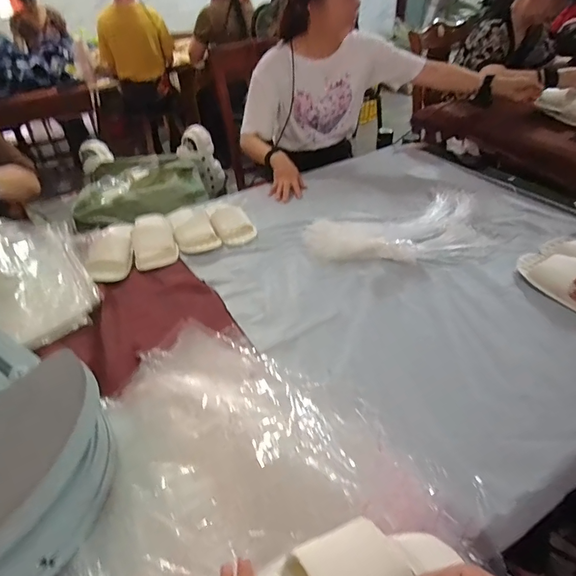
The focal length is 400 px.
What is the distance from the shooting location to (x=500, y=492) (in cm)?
49.1

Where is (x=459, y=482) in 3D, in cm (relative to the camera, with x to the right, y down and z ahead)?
(21.1, 23.9, 48.9)

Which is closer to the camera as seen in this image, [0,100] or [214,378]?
[214,378]

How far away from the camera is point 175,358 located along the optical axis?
605 mm

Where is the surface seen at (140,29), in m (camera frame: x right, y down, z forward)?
(-0.703, -1.233, 1.896)

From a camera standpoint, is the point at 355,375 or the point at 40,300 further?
the point at 40,300

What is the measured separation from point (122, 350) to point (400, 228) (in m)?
0.638

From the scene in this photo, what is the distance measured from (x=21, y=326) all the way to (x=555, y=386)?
0.894 m

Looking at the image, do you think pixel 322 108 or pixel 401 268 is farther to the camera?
pixel 322 108

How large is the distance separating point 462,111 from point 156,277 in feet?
3.273

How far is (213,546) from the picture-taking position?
0.412m

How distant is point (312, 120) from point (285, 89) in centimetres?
11.9

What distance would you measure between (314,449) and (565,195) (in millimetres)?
964

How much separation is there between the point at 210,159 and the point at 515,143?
932 millimetres

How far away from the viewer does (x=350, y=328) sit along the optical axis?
2.312 feet

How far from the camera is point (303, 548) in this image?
0.331m

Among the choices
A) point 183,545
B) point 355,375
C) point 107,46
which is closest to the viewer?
point 183,545

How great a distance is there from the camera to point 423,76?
1.163 meters

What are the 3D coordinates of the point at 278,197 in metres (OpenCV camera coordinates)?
(-0.027, -0.242, 1.062)

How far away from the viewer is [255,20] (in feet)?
5.936

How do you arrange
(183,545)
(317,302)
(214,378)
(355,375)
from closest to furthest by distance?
(183,545) → (214,378) → (355,375) → (317,302)

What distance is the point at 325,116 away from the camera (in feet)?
3.960

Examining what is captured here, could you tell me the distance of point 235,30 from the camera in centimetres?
202.7
